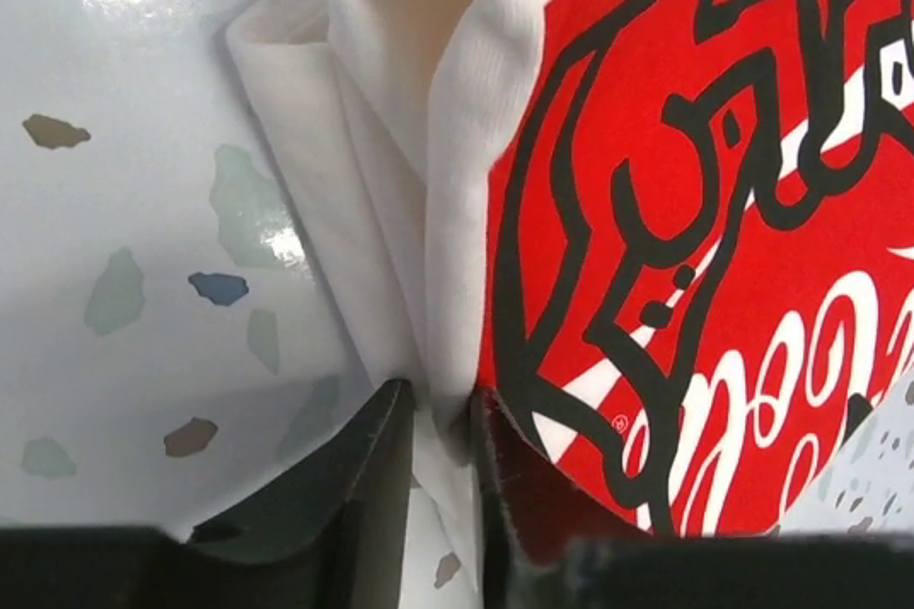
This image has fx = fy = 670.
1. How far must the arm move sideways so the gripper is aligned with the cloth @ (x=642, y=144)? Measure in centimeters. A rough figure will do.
right 5 centimeters
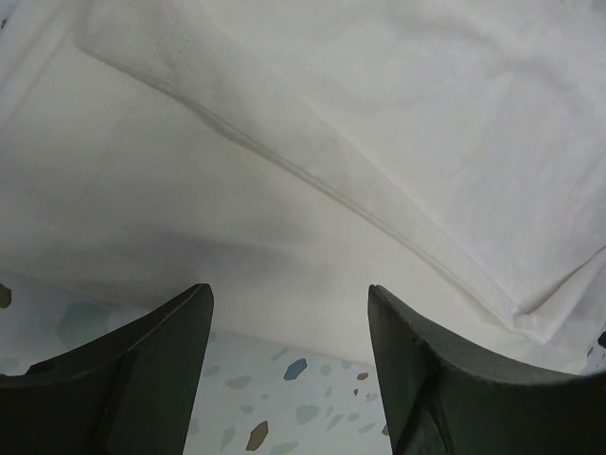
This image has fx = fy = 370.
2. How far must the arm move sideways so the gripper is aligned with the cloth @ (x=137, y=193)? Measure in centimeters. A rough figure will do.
left 5 centimeters
